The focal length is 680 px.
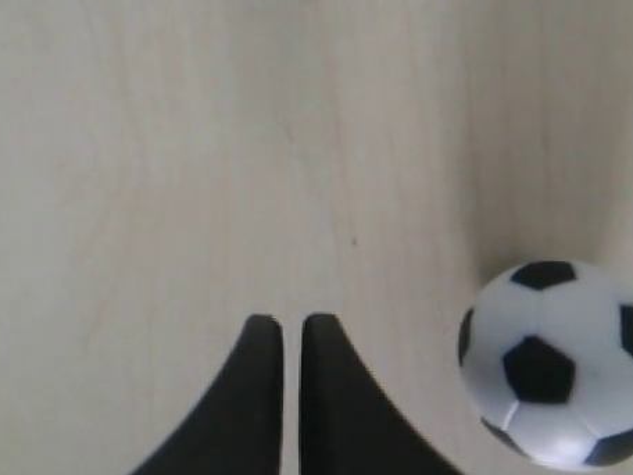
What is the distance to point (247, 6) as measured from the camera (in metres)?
0.125

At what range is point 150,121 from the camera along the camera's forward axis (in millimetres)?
132

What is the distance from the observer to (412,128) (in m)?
0.129

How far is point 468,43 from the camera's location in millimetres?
125

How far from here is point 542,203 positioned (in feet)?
0.433

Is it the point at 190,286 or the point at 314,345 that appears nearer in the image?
the point at 314,345

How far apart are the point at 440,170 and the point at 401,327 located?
0.033 m

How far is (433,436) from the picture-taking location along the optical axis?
0.147 m

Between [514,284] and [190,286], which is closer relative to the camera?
[514,284]

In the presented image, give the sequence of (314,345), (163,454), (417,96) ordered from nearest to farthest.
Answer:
1. (163,454)
2. (314,345)
3. (417,96)

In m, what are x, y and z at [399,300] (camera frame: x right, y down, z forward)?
(0.016, 0.013, 0.139)

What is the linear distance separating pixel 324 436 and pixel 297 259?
6.0 centimetres

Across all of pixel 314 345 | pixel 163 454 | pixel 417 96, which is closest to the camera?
pixel 163 454

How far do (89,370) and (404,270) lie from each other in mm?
70

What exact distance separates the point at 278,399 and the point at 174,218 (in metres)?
0.057

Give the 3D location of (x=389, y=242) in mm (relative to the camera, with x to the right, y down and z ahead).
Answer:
(14, 1, 136)

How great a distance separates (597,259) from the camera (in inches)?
5.29

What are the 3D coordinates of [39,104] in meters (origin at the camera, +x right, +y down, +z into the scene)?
(-0.054, -0.026, 0.132)

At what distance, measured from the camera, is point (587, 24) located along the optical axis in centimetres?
12.3

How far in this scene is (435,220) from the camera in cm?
13.4

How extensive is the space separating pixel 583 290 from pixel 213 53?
7.7 cm
